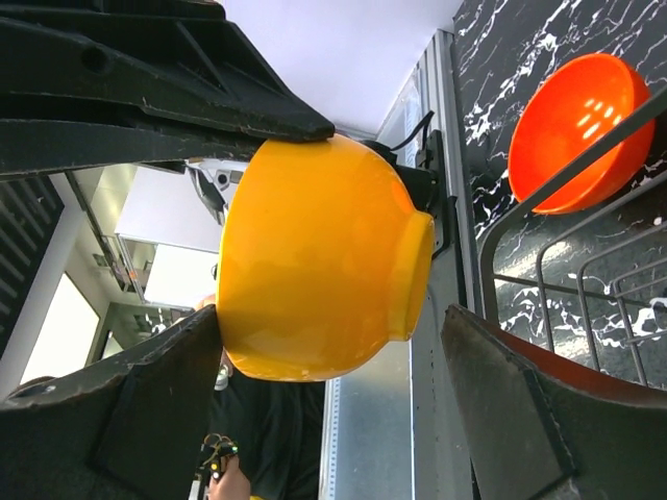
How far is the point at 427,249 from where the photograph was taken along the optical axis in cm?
15.2

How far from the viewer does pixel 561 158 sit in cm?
31.9

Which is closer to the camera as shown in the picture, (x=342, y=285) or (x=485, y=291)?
(x=342, y=285)

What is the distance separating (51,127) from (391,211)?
12.4 centimetres

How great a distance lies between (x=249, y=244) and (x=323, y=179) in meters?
0.033

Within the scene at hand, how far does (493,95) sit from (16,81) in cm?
48.7

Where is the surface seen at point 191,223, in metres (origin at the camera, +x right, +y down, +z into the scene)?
(-0.886, -0.188, 2.468)

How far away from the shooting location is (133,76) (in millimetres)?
134

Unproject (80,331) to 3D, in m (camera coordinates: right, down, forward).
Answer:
(-2.768, 0.834, 4.356)

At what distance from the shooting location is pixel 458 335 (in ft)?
0.423

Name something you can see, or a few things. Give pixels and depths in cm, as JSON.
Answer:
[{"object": "orange-red bowl", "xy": [578, 129], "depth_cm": 30.9}]

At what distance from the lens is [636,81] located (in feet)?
0.808

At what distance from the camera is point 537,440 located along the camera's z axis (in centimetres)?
7.8

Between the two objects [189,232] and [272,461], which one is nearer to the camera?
[272,461]

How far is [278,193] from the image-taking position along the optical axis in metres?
0.132

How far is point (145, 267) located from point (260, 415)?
2998 mm

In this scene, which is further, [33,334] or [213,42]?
[33,334]

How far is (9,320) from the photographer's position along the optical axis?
321.4 cm
